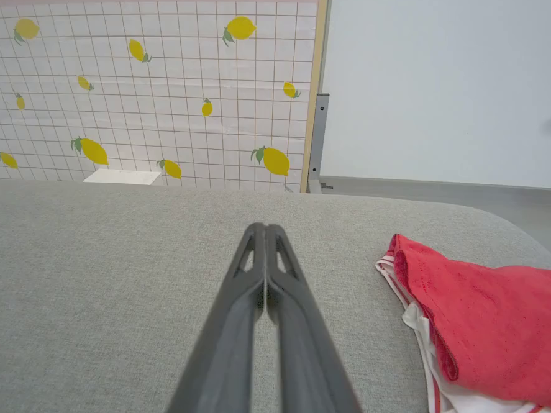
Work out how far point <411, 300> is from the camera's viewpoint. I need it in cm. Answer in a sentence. I'd say 27.4 cm.
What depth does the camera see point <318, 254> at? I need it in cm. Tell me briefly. 33.1 cm or so.
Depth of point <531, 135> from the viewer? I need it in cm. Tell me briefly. 101.0 cm or so.
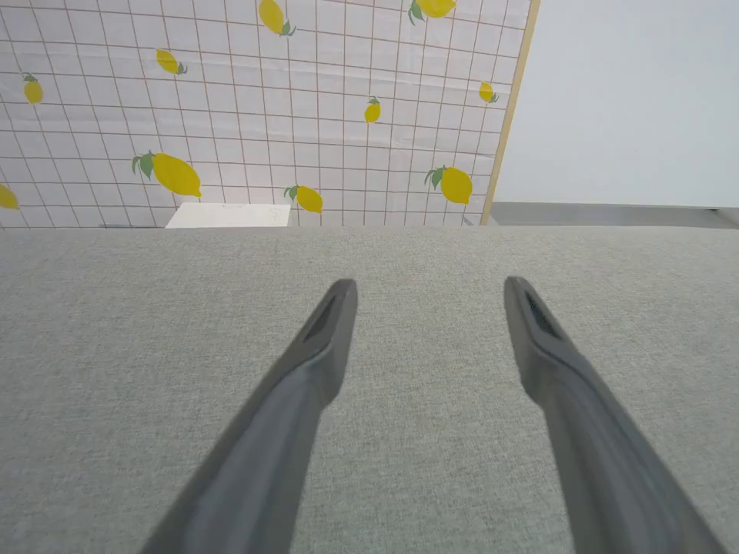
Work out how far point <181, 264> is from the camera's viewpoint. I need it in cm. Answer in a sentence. I'd say 29.0 cm.
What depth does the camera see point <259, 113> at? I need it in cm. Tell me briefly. 72.0 cm or so.
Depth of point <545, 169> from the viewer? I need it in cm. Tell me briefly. 100.8 cm or so.
